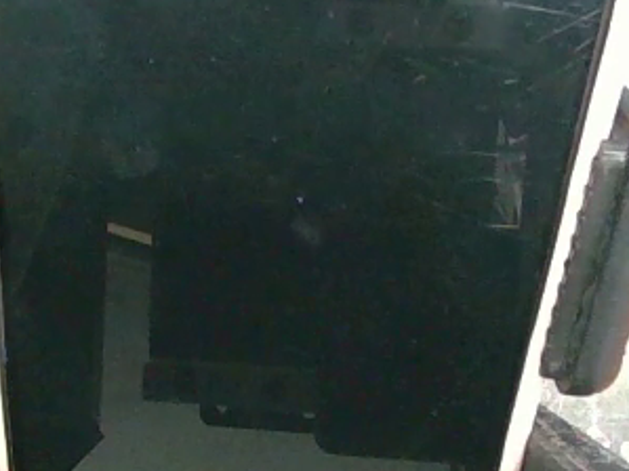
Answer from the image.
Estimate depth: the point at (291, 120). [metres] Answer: The point at (291, 120) sits about 0.099 m away.
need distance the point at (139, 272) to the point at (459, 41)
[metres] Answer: ~0.046 m
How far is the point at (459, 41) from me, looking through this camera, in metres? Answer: 0.094 m or so.
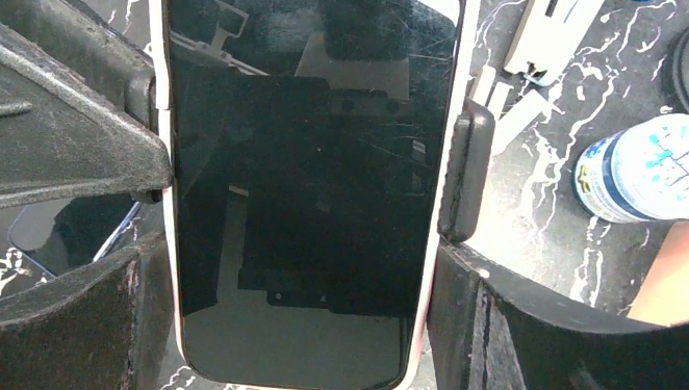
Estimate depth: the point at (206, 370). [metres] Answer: The point at (206, 370) sits about 0.134 m away.
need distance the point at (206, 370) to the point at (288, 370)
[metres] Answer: ~0.025 m
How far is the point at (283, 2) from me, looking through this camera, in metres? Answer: 0.099 m or so.
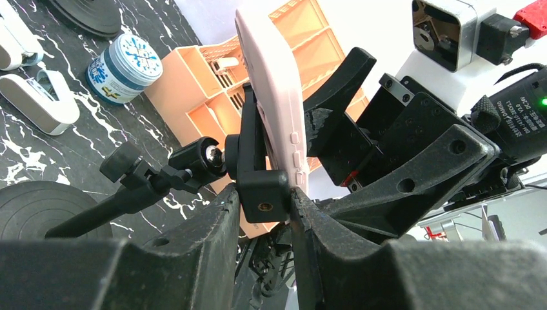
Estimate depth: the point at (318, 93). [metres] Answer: The point at (318, 93) sits about 0.220 m away.
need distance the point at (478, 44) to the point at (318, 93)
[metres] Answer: ~0.103 m
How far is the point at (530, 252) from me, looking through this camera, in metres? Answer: 0.033 m or so.
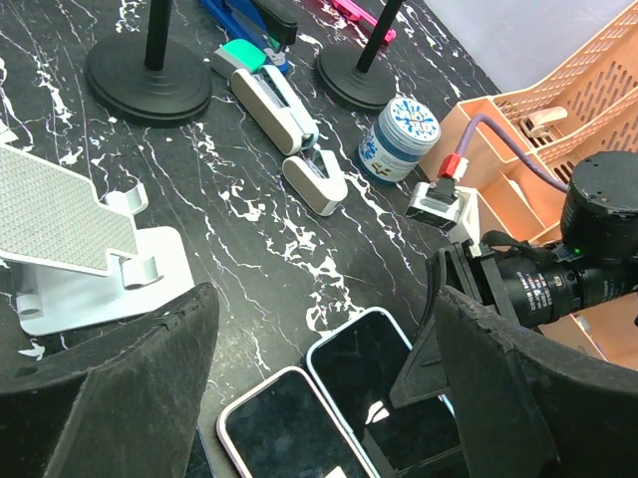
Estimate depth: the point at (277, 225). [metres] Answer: The point at (277, 225) sits about 0.396 m away.
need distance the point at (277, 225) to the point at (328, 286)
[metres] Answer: ~0.072 m
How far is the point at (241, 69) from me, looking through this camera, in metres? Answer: 0.440 m or so.
